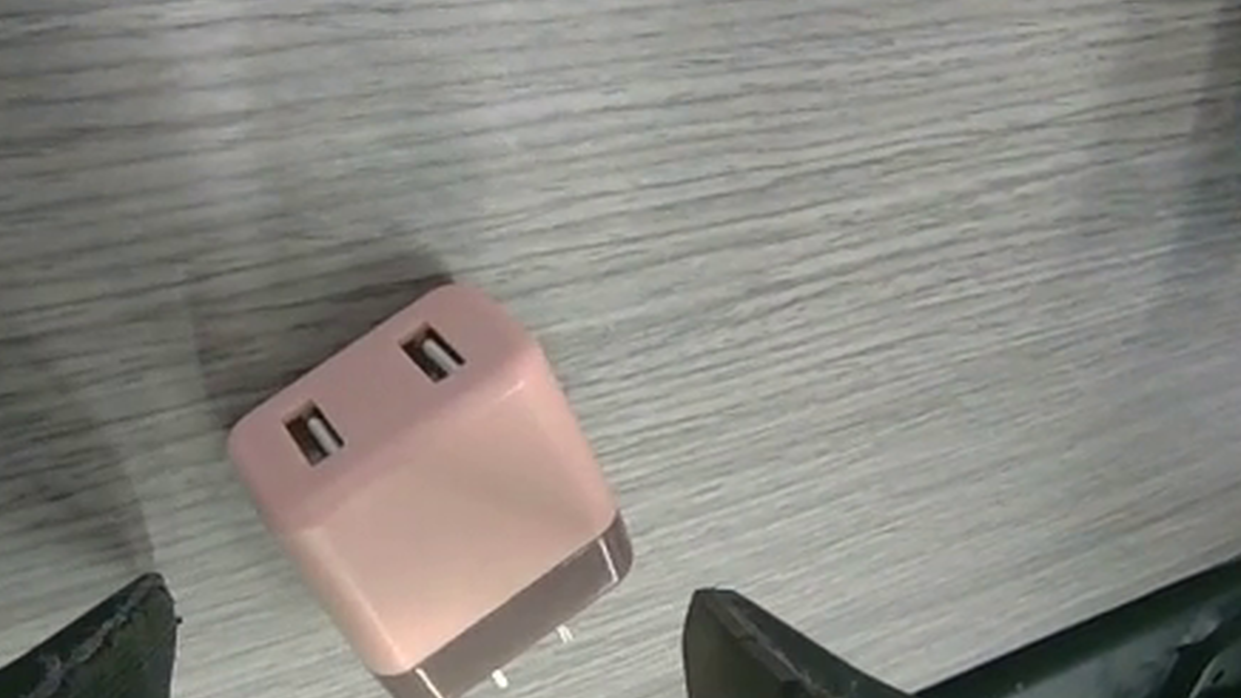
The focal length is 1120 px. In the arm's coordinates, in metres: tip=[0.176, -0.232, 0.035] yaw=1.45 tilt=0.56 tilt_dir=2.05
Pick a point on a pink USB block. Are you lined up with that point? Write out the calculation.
Pink USB block: at (434, 491)
Spot straight below the gripper: (438, 608)
Offset right in the image ~ -0.003 m
Offset up in the image ~ 0.021 m
Image right, in the arm's axes = (cos(yaw), sin(yaw)) = (cos(1.45), sin(1.45)) = (0.121, 0.993)
Image up, in the arm's axes = (-sin(yaw), cos(yaw)) = (-0.993, 0.121)
Move = offset right * image right + offset up * image up = -0.003 * (0.121, 0.993) + 0.021 * (-0.993, 0.121) = (-0.021, 0.000) m
Goal = tip + move = (0.176, -0.232) + (-0.021, 0.000) = (0.155, -0.232) m
Distance to move = sqrt((-0.021)**2 + 0.000**2) = 0.021 m
Lined up (within 0.02 m)? 0.021 >= 0.02, so no
